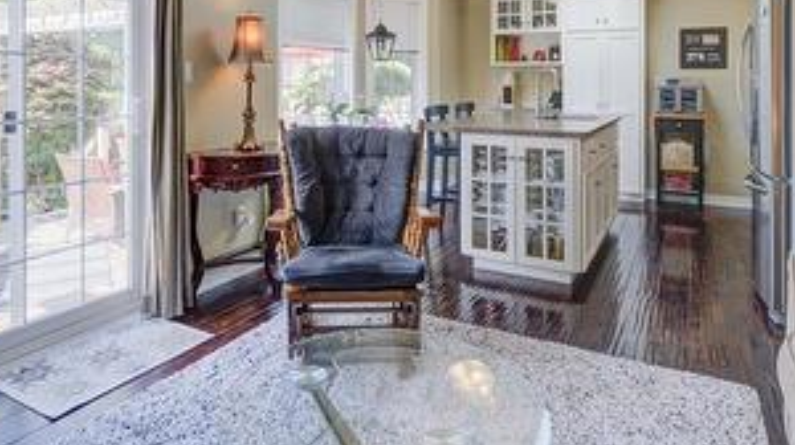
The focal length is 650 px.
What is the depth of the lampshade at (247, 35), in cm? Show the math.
Opposite edges: (247, 12), (247, 64)
Actual span ≈ 30.8 cm
Span in pixels = 64 − 12 = 52 px
Distance = focal length × actual span ÷ span in pixels = 650 × 30.8 ÷ 52 = 385.0 cm
